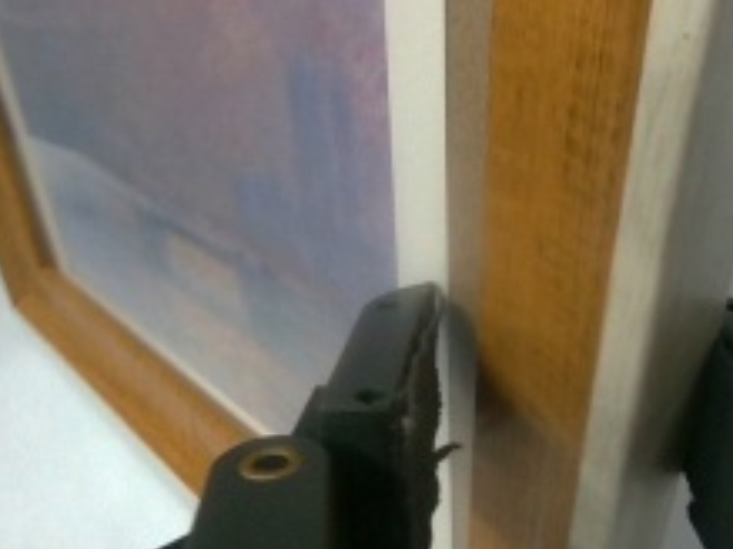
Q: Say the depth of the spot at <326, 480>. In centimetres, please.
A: 6.6 cm
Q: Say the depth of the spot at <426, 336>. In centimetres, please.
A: 8.8 cm
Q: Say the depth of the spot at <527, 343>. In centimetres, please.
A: 8.3 cm
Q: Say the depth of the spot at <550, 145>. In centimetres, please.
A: 7.2 cm
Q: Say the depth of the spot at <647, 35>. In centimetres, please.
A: 6.1 cm
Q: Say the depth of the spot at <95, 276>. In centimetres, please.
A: 23.8 cm
